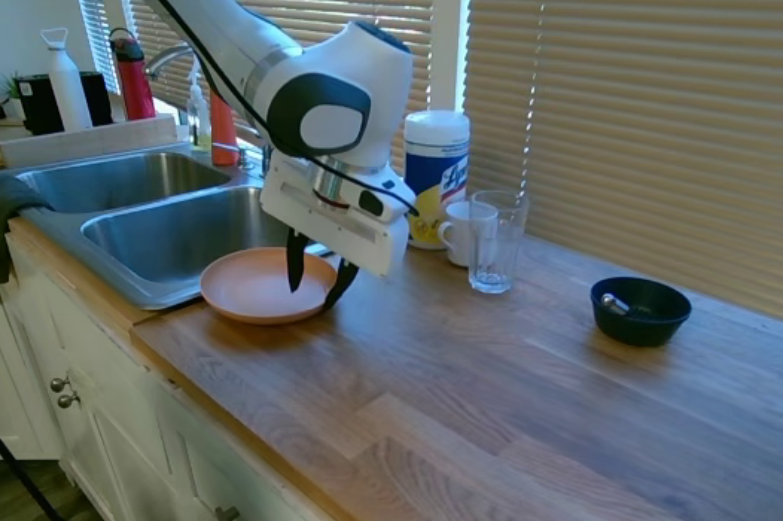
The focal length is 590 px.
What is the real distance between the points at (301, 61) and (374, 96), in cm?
8.3
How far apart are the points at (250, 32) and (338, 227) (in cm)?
22.3
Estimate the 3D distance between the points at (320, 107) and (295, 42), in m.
0.087
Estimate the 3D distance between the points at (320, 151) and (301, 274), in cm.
25.2
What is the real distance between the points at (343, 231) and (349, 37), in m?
0.214
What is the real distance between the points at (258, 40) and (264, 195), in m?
0.206
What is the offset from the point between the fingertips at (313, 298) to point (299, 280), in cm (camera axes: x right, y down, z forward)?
-1.9, -2.5, 0.5
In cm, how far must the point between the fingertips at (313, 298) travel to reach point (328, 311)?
3.5
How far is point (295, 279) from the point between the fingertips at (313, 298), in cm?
3.5
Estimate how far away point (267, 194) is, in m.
0.733
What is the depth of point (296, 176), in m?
0.699
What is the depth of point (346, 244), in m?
0.706
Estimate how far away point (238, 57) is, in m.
0.565
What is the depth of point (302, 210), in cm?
71.7
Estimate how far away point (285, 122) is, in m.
0.538
